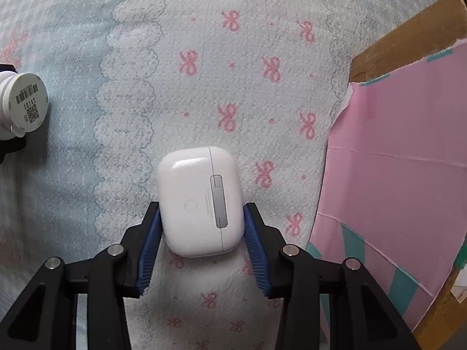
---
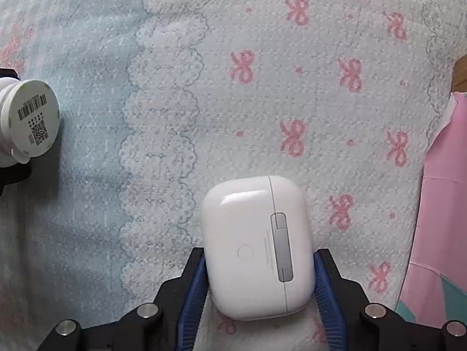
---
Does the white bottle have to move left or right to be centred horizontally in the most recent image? right
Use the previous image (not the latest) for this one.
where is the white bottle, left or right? left
